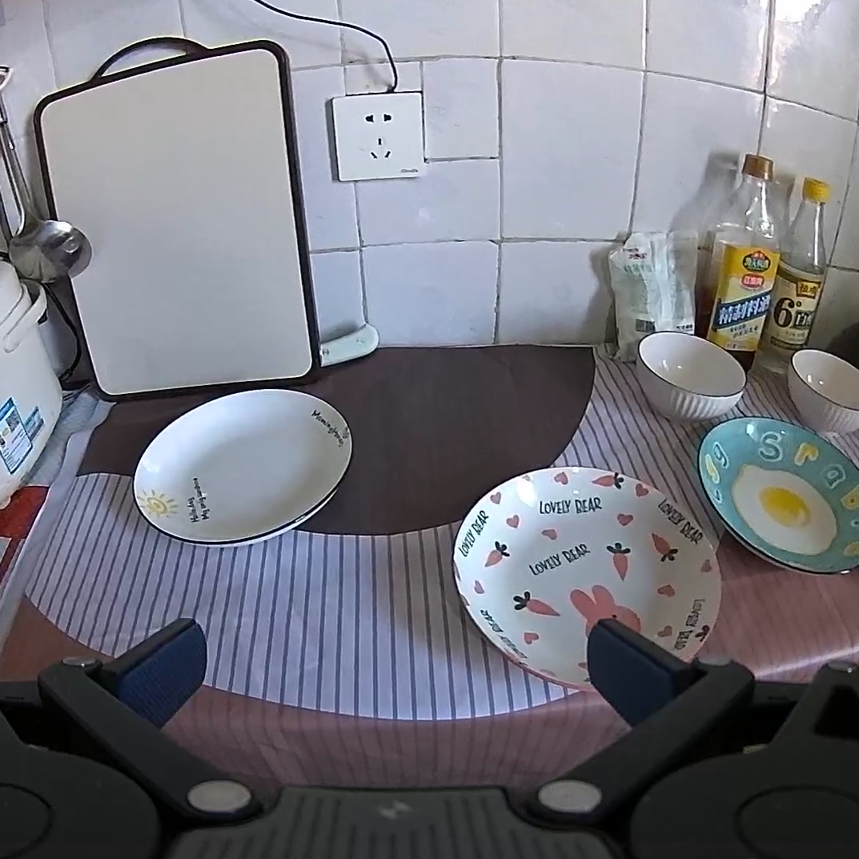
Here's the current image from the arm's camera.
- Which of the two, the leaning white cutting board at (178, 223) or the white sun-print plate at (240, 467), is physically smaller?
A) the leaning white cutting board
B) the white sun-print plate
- B
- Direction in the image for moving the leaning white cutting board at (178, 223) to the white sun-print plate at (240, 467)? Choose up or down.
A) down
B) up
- A
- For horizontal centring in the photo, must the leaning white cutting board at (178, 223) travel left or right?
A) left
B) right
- B
